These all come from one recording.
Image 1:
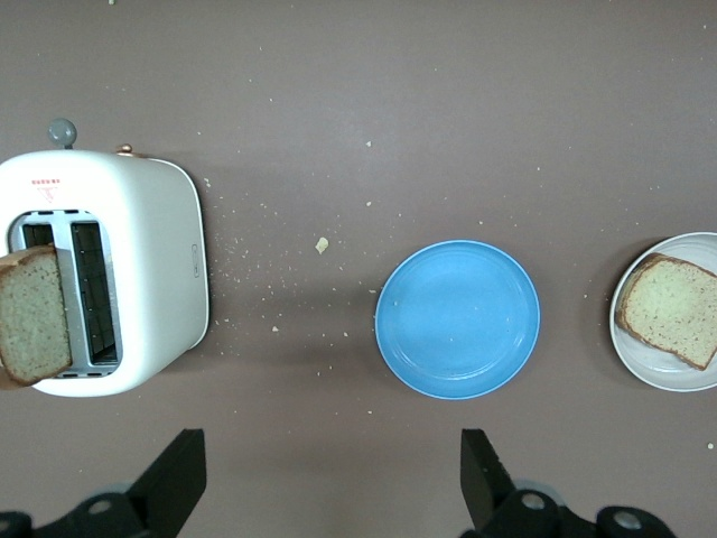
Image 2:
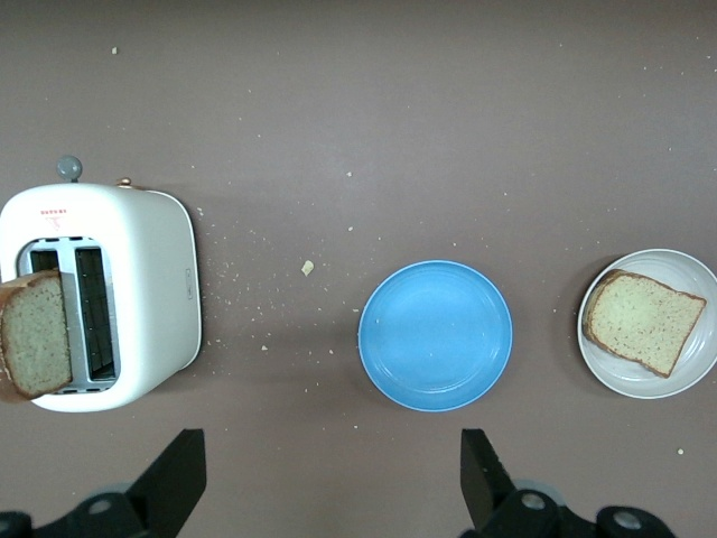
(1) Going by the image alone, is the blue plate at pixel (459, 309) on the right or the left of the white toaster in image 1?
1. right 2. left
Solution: 1
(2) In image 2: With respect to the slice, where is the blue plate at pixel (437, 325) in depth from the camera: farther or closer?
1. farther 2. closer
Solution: 1
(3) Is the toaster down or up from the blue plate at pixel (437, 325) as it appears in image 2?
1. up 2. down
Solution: 1
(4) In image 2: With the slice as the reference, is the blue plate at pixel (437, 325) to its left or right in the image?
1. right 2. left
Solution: 1
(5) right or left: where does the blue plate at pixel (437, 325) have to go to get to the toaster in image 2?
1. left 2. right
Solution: 1
